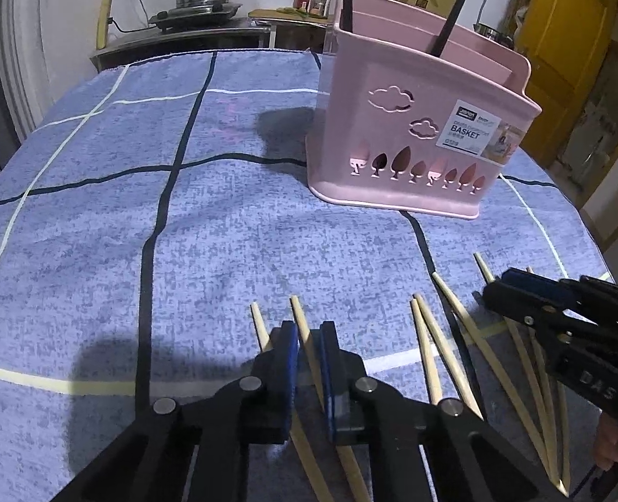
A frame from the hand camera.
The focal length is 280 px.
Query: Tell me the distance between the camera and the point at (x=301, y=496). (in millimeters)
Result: 81
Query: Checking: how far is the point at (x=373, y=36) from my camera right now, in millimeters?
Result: 133
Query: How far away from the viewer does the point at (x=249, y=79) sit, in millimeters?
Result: 305
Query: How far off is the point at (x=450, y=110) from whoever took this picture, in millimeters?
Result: 131
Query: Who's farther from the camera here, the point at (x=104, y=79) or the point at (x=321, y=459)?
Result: point at (x=104, y=79)
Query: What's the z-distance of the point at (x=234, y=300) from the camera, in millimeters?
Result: 130
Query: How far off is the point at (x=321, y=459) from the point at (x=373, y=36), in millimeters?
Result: 227
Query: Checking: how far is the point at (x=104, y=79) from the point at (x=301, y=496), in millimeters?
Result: 552
